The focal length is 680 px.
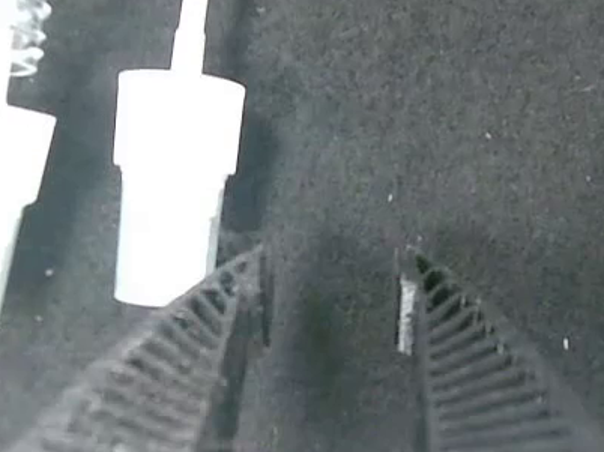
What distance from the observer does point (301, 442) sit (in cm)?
14.1

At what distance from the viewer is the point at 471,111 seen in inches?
5.36

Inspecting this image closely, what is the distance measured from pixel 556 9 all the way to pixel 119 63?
0.303 ft

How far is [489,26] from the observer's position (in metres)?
0.14

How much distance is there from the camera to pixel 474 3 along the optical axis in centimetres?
13.8

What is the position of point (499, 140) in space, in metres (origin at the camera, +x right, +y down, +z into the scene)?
(0.041, -0.018, 0.140)

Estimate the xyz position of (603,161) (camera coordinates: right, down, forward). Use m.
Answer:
(0.063, -0.013, 0.139)

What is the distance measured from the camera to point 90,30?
5.47 inches

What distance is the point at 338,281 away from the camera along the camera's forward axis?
0.462ft

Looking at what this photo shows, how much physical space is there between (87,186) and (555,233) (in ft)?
0.32

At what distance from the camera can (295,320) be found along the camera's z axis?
0.464 ft

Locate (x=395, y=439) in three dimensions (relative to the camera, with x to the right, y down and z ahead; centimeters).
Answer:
(1.9, 4.3, 14.2)

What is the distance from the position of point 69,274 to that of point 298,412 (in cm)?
5.4

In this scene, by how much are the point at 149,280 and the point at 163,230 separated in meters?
0.01

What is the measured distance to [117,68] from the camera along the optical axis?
0.466 ft

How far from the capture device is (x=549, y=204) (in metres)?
0.14

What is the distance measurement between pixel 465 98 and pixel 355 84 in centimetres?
2.3

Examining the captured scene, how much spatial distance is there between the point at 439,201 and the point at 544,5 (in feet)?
0.15
